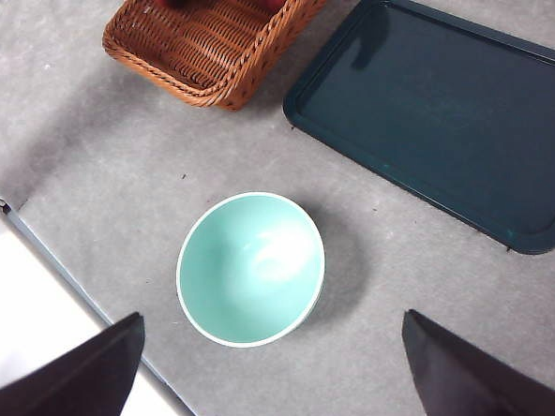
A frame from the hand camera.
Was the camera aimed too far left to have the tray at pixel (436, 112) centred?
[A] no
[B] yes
B
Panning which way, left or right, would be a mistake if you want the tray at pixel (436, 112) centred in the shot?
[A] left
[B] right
A
